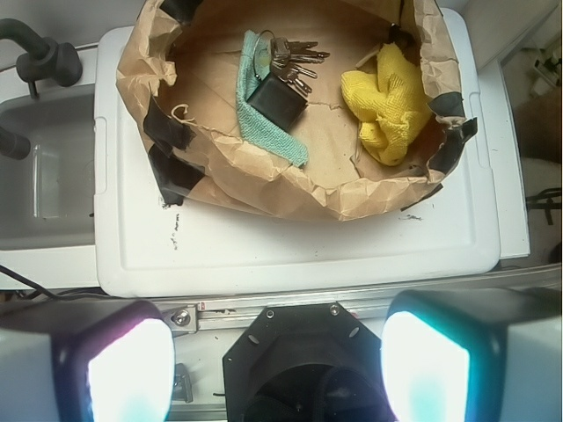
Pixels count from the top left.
(1) Estimate, in the real 3D scene, the distance from the spot at (x=164, y=204) to the yellow cloth @ (x=386, y=102).
Solution: 23.5 cm.
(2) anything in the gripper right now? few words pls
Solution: Nothing, it's empty
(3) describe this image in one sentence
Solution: A wrist-camera view looking down at an open brown paper bag with black tape on it, holding a bunch of keys with a black fob, a teal cloth and a yellow cloth, on a white plastic surface next to a grey sink.
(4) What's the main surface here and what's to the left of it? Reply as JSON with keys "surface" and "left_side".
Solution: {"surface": "white plastic lid or board", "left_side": "grey sink with dark faucet"}
(5) Estimate the distance between the camera and the yellow cloth @ (x=386, y=102).
Solution: 24.9 cm.
